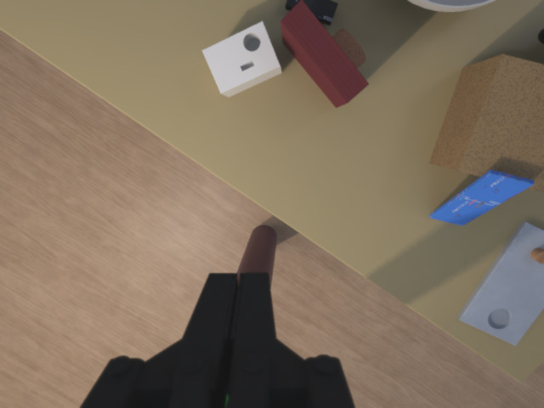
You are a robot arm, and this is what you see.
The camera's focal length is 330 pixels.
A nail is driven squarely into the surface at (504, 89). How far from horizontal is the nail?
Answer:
90 deg
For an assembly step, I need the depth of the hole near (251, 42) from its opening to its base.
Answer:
0.019 meters
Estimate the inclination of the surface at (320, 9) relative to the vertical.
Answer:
90 deg
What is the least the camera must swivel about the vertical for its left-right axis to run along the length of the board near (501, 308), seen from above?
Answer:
65 deg
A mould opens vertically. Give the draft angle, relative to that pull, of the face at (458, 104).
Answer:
0 deg
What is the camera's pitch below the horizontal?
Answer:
77 deg
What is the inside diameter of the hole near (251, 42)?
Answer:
0.017 meters
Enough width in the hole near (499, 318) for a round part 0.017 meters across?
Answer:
Yes
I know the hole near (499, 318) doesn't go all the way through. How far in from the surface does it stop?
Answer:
0.005 meters
